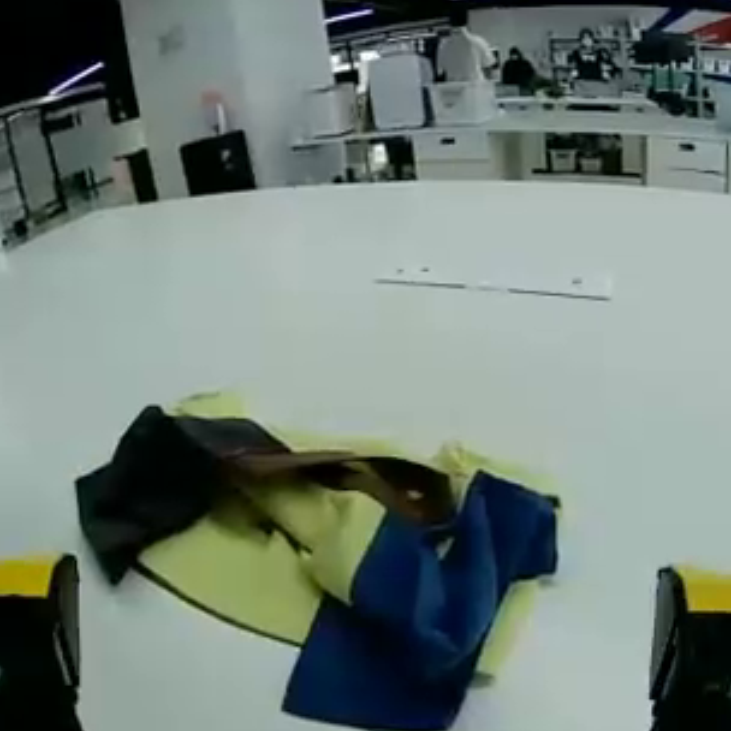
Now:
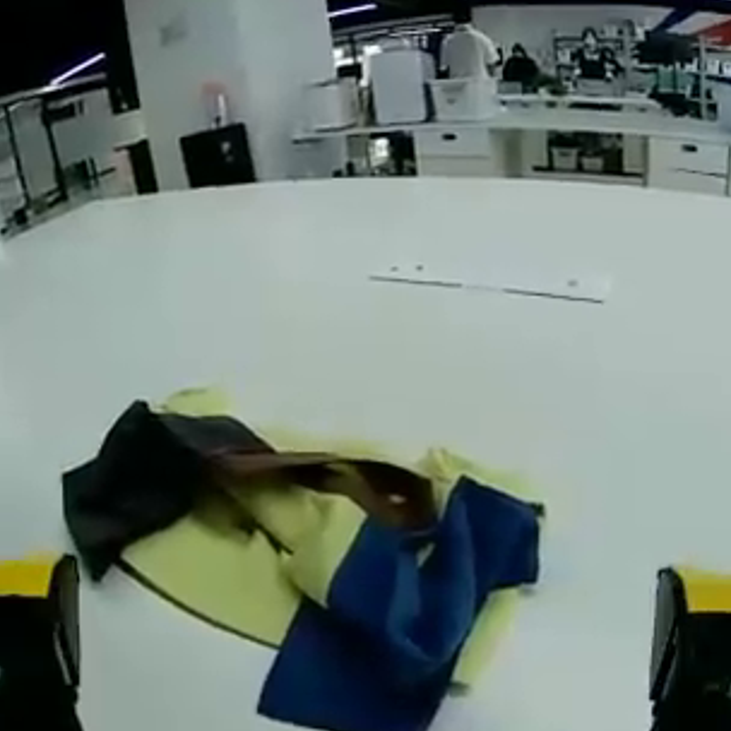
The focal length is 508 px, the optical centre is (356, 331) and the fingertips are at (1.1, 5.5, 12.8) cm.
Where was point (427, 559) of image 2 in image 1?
[447, 553]
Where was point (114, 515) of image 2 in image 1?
[129, 519]
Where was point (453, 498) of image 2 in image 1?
[471, 492]
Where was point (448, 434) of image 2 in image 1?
[462, 430]
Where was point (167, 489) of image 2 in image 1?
[182, 492]
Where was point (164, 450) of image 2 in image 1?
[179, 452]
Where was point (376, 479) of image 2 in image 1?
[393, 476]
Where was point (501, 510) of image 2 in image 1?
[518, 503]
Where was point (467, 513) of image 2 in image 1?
[486, 506]
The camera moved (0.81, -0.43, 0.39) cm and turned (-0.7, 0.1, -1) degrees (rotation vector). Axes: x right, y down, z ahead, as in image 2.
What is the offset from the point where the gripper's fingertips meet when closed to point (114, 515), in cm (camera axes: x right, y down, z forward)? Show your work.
In image 1: (129, 519)
Lens distortion: too large to triangulate
Depth by eye ≈ 30.5 cm
Right of the camera ≈ -16.7 cm
Down from the camera ≈ 12.7 cm
From the fingertips = (right, down, depth) - fingertips = (-16.7, 12.7, 30.5) - (1.1, 5.5, 12.8) = (-17.8, 7.2, 17.7) cm
Between the fingers? no
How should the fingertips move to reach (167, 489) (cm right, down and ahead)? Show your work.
In image 1: (182, 492)
Lens distortion: too large to triangulate
Depth by eye ≈ 32.6 cm
Right of the camera ≈ -13.3 cm
Down from the camera ≈ 11.0 cm
From the fingertips = (right, down, depth) - fingertips = (-13.3, 11.0, 32.6) - (1.1, 5.5, 12.8) = (-14.4, 5.5, 19.8) cm
Between the fingers? no
